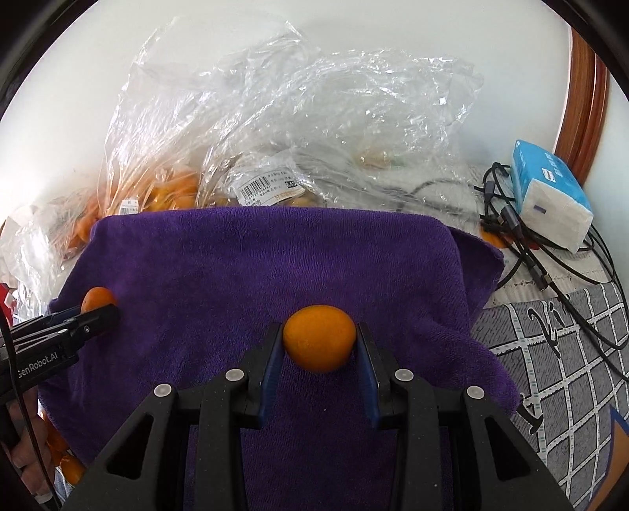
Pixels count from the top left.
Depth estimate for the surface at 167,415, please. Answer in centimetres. Somewhere near 5.1 cm.
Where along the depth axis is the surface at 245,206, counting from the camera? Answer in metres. Close to 0.162 m.
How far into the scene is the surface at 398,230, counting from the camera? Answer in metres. It's 0.141 m away.
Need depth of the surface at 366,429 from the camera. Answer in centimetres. Looks like 10.0 cm.
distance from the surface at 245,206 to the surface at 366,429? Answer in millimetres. Close to 158 mm.
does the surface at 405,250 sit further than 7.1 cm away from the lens yes
